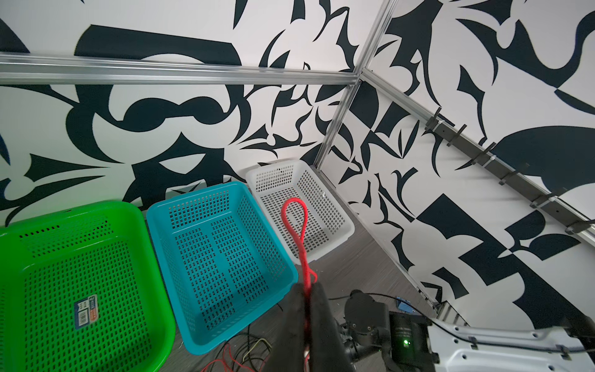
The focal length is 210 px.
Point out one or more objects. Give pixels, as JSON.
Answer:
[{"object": "red cable", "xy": [303, 254]}]

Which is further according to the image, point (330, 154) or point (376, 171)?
point (330, 154)

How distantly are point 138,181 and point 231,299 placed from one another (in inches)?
14.94

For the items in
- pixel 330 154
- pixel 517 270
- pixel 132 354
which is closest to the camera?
pixel 132 354

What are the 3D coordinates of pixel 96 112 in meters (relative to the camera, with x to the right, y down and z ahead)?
(-0.402, -0.120, 0.402)

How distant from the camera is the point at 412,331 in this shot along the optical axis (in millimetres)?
353

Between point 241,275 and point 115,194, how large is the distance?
0.38m

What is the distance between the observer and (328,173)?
1.05 metres

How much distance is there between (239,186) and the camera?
2.168 ft

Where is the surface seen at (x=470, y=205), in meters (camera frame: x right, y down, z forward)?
(0.505, 0.074, 0.629)

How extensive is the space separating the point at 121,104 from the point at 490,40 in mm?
847

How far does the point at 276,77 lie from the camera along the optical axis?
1.801 ft

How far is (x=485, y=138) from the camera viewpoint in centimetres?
56.0

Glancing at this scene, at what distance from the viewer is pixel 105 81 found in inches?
14.02

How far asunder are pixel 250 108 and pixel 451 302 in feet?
3.04

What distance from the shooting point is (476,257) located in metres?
0.65

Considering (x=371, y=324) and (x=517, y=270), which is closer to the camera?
(x=371, y=324)

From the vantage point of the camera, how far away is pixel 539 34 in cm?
44.8
